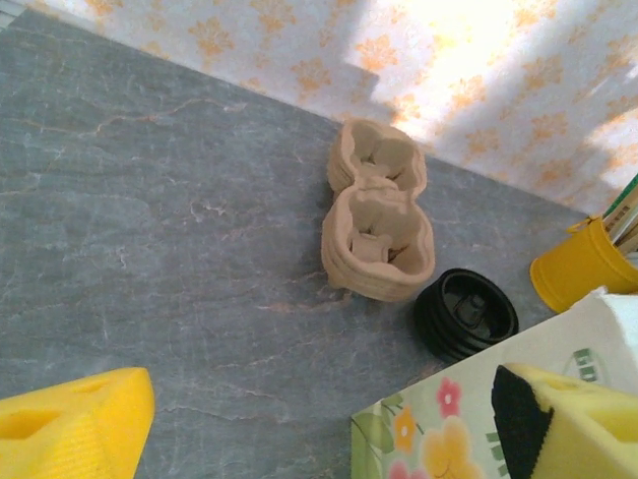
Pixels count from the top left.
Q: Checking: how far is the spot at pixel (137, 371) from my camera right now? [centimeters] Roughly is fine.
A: About 9 cm from the camera.
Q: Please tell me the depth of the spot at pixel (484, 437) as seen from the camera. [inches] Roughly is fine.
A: Roughly 8 in.
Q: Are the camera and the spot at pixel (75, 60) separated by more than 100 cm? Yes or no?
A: no
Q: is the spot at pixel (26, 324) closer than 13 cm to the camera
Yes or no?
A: no
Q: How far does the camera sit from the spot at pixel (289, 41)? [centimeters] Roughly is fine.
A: Roughly 52 cm from the viewpoint.
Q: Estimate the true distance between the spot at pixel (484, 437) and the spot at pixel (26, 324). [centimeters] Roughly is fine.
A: About 33 cm, straight-line.
